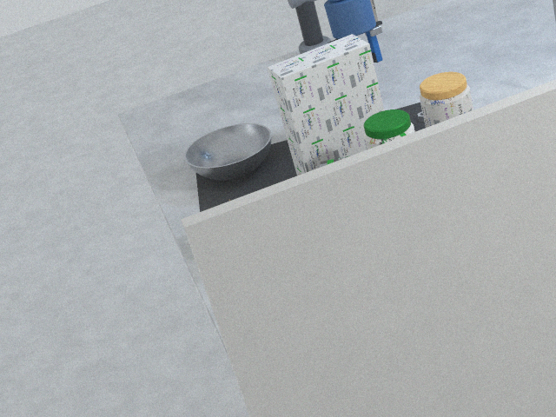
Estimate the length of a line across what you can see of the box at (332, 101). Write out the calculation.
Physical size ≈ 16.2 cm
Edges: (280, 117), (378, 89)
Apparent size = √((378 - 280)² + (117 - 89)²) = 102 px
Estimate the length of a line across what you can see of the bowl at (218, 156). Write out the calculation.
Physical size ≈ 15.0 cm
Edges: (189, 166), (270, 139)
Apparent size = √((270 - 189)² + (166 - 139)²) = 85 px
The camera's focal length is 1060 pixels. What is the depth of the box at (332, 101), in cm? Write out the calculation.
Distance from the camera = focal length · physical size / apparent size = 1060 · 16.2 / 102 = 168.4 cm
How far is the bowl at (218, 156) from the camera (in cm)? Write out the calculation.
Distance from the camera = focal length · physical size / apparent size = 1060 · 15.0 / 85 = 187.1 cm
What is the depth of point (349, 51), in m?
1.649
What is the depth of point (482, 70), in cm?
197.3
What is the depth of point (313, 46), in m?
2.200
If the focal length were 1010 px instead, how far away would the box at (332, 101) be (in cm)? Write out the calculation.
Distance from the camera = focal length · physical size / apparent size = 1010 · 16.2 / 102 = 160.4 cm
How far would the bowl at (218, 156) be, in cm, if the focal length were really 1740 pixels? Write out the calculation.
Distance from the camera = focal length · physical size / apparent size = 1740 · 15.0 / 85 = 307.1 cm
